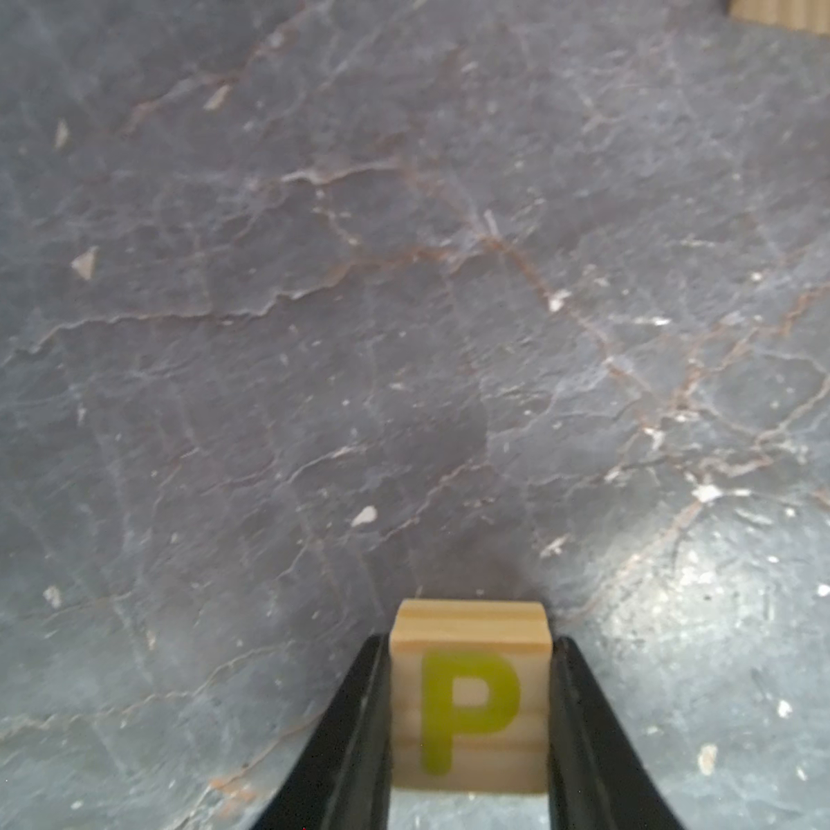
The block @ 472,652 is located 0.012 m from the end effector's fingertips.
